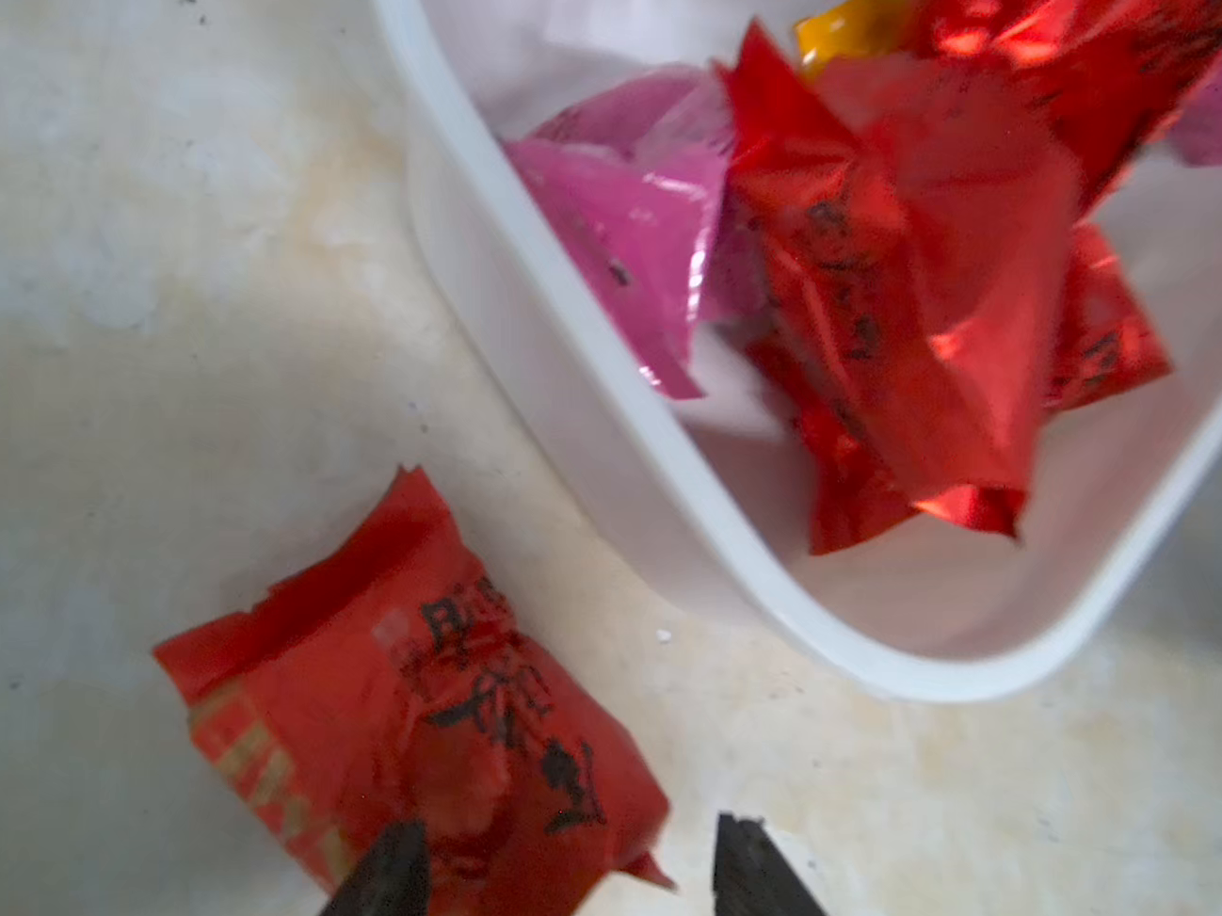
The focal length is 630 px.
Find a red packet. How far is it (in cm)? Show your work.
Pixel: (903, 179)
Endpoints: (764, 253), (1059, 299)
Size in the image = √((1059 - 764)² + (299 - 253)²) = 299 px
True size ≈ 4.6 cm
Depth = focal length · true size / size in the image = 630 · 4.6 / 299 = 9.7 cm
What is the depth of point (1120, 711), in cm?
19.6
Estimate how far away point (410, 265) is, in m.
0.15
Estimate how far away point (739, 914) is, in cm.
8.3
